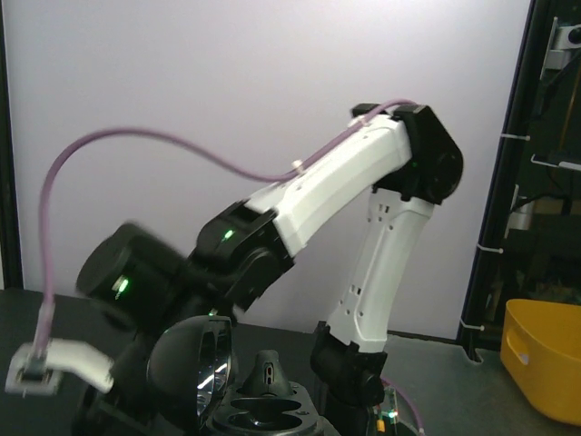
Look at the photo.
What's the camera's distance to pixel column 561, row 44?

66.6 cm

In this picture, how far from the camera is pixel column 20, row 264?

87.7 cm

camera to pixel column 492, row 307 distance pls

79.8 cm

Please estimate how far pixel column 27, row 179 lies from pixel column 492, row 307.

101.2 cm

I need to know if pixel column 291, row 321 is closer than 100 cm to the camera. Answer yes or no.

yes

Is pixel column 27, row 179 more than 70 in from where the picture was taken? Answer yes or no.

no

